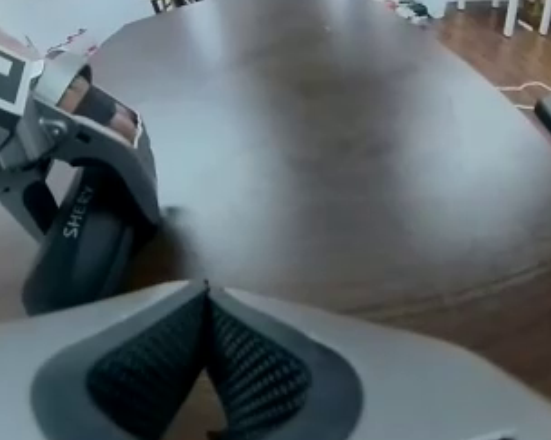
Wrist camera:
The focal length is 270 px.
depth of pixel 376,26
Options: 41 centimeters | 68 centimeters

41 centimeters

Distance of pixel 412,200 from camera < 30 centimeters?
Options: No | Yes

Yes

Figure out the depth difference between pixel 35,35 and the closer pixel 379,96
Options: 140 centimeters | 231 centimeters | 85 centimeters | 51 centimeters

140 centimeters

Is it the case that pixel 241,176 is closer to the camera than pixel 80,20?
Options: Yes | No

Yes

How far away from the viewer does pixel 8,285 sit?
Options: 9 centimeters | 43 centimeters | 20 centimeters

20 centimeters

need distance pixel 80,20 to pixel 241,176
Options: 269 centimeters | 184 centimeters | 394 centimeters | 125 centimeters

394 centimeters

